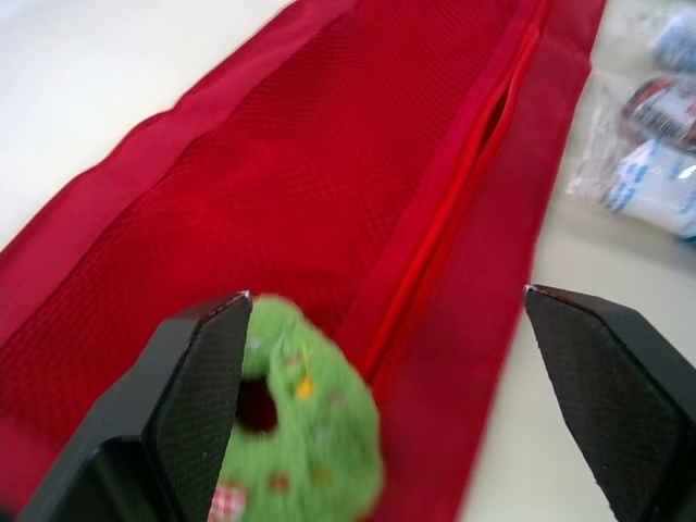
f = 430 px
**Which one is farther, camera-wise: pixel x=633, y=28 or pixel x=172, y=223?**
pixel x=633, y=28

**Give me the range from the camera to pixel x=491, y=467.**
12.6 centimetres

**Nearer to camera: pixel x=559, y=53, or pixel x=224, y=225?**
pixel x=224, y=225

